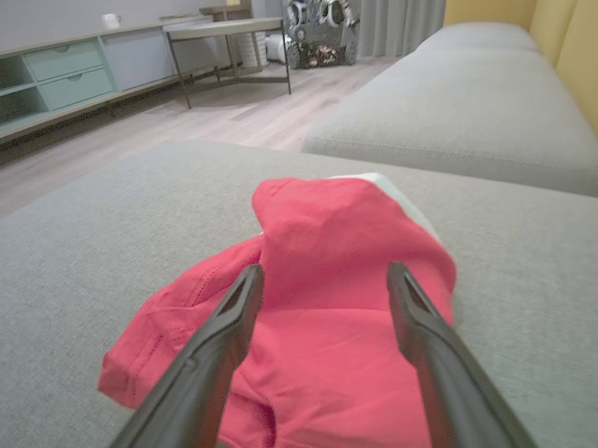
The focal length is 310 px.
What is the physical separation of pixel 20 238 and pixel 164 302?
0.30 m

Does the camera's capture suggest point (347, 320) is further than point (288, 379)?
Yes

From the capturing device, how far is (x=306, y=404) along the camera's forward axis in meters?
0.11

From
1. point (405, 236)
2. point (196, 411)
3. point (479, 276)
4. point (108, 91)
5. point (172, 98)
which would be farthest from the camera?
point (172, 98)

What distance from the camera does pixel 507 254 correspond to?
8.97 inches

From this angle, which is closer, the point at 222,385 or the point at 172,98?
the point at 222,385

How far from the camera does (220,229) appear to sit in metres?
0.30

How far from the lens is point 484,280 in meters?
0.21

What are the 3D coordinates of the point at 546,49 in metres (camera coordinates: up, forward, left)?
(0.772, 1.294, -1.085)

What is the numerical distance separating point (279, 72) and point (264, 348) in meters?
3.32

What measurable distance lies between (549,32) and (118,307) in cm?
186.9

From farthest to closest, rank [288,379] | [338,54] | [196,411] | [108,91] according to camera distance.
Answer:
[338,54] → [108,91] → [288,379] → [196,411]

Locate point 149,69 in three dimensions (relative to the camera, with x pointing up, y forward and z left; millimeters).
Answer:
(1080, 2288, 1040)

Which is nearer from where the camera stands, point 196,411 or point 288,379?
point 196,411

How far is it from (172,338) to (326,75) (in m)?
2.96

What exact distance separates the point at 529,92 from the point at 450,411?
848 millimetres

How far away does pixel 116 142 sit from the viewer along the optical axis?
178.7cm

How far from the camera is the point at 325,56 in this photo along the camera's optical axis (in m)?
3.10

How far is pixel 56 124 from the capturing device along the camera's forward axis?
2.26m

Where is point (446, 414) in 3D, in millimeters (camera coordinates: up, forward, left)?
(-38, 57, -30)

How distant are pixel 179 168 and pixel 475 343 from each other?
42.7 cm

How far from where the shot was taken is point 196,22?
2451 mm

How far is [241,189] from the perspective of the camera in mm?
370
